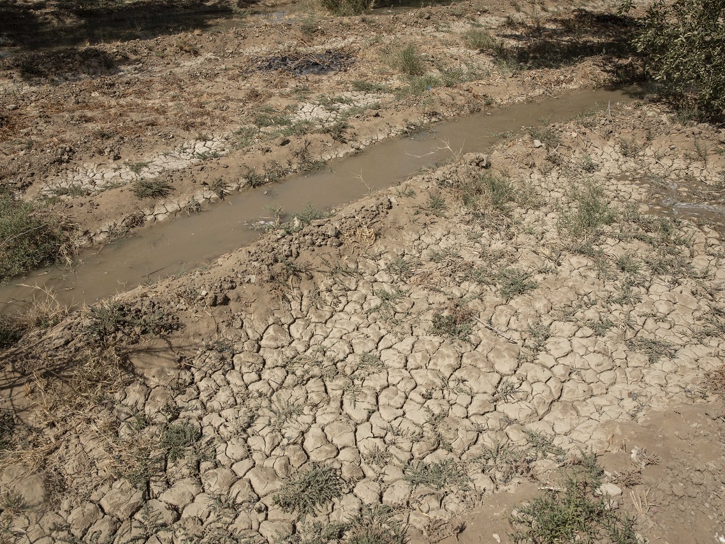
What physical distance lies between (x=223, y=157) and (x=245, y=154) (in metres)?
0.35

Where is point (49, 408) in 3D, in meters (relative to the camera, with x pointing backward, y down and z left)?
(-4.15, 1.14, 2.61)

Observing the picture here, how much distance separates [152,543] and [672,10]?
38.0 feet

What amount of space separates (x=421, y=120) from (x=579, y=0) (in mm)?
10927

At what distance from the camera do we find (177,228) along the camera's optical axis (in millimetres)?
6950

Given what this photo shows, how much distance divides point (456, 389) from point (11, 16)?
19402 mm

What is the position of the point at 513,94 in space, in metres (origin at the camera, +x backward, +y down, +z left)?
(-10.05, -3.65, -3.11)

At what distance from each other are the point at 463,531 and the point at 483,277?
2.72 meters

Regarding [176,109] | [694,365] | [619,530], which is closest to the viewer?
[619,530]

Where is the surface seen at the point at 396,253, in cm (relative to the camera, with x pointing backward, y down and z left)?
(-591, -22, -42)

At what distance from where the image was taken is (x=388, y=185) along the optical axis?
7623 mm

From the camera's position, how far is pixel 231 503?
3.70 metres

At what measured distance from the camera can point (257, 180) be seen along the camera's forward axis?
7.66 meters

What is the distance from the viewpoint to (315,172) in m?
8.05

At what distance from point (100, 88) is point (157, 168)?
4067 millimetres

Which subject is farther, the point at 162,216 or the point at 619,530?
the point at 162,216

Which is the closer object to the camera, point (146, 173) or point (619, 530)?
point (619, 530)

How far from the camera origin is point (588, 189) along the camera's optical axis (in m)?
6.88

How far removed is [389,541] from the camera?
3.42m

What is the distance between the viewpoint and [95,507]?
11.9 ft

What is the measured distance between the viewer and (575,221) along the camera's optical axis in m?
6.14

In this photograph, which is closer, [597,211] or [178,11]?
[597,211]

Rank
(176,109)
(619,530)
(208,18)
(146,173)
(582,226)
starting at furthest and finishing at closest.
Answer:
(208,18), (176,109), (146,173), (582,226), (619,530)
